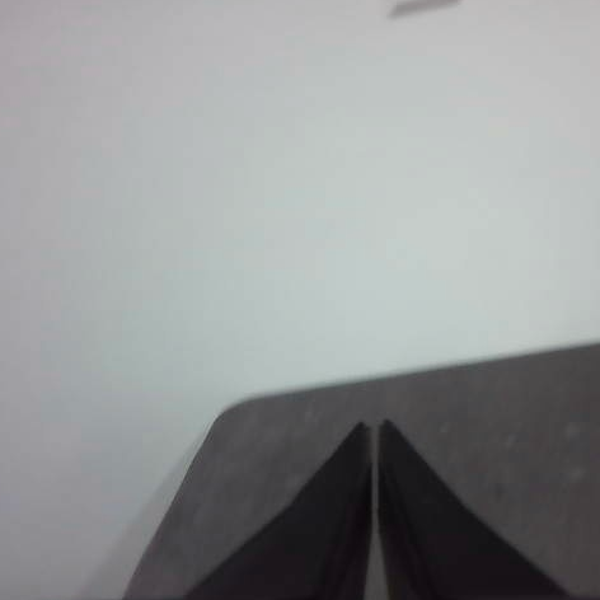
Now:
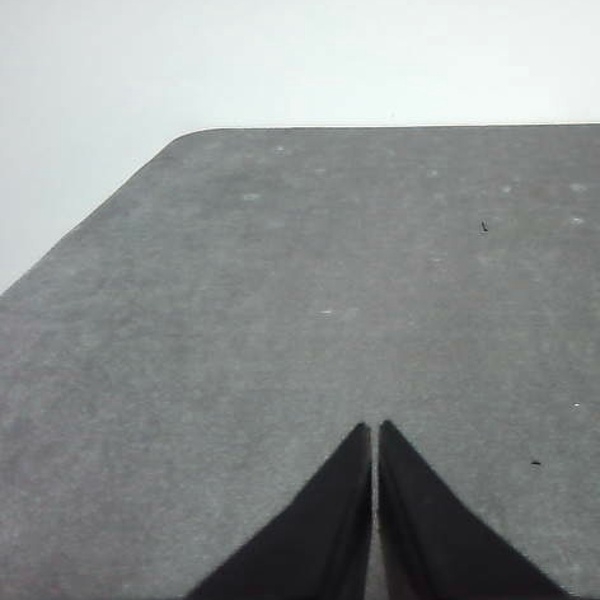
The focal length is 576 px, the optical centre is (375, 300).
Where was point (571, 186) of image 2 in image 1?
[567, 428]
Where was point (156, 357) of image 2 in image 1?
out of view
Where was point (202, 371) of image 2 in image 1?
out of view
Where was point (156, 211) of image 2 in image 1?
[216, 515]
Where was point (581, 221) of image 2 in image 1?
[582, 474]
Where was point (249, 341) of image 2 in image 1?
out of view
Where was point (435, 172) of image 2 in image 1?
[447, 426]
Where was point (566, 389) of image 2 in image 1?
out of view
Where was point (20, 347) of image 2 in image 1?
out of view
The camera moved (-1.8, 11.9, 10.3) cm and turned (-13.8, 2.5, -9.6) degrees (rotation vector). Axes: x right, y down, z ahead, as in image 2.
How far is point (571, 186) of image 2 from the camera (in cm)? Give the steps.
Match in image 1: (567, 428)
Lens distortion: small
Without the rotation = (567, 428) rotated by (13.8, -2.5, 9.6) degrees = (523, 314)
Shift in y = 314 − 186 = 128 px
Pixels from centre = 314 − 300 = 14 px
Depth = (focal length × move down − pixels from centre × move ahead) ÷ shift = (576 × 11.9 − 14 × 10.3) ÷ 128 = (6854.4 − 144.2) ÷ 128 = 6710.2 ÷ 128 = 52.4 cm
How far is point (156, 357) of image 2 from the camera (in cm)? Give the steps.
Match in image 1: out of view, so can't triangulate
Depth ≈ 33.3 cm
